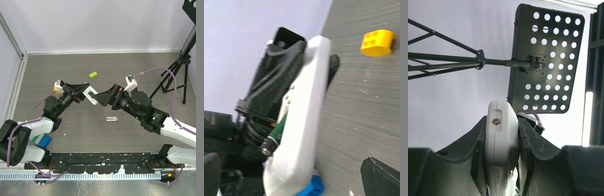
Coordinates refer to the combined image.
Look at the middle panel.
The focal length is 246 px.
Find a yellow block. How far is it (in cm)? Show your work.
Location: (377, 43)
Edges: (377, 30), (377, 56)
Size in the image = 56 - 30 = 26 px
True size ~ 4.9 cm
Depth = focal length * true size / size in the image = 246 * 4.9 / 26 = 46.4 cm
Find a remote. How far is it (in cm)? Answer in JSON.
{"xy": [306, 122], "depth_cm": 15.0}
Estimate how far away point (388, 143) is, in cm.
41.6
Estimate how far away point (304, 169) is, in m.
0.139
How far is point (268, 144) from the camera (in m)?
0.166
